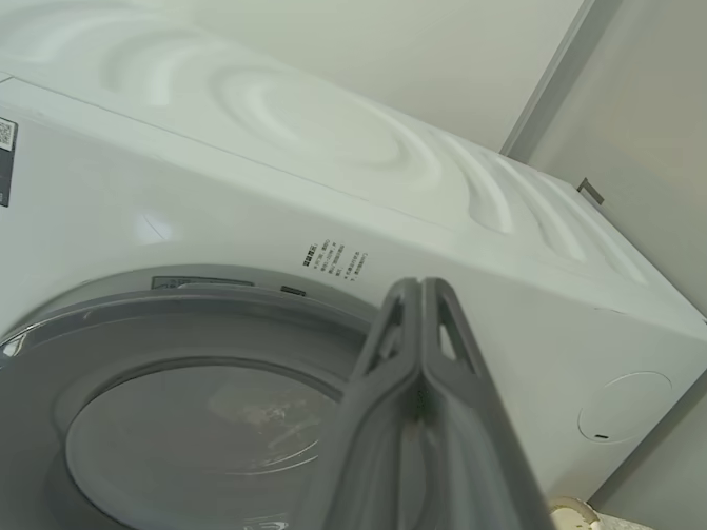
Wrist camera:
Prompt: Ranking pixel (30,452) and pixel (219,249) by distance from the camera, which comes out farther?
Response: pixel (30,452)

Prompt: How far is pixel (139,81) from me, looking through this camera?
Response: around 0.476 m

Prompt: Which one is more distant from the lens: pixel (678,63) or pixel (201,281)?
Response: pixel (678,63)

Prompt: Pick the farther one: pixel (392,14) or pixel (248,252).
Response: pixel (392,14)

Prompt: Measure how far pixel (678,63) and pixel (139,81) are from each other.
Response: around 0.778 m

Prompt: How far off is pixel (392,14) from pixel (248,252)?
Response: around 0.677 m

